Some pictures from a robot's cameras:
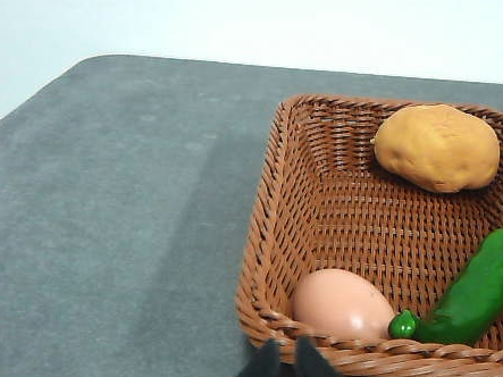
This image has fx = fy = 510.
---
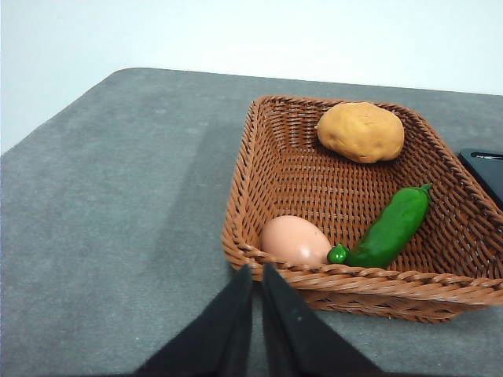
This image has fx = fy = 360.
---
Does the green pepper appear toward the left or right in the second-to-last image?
right
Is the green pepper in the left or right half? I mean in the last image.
right
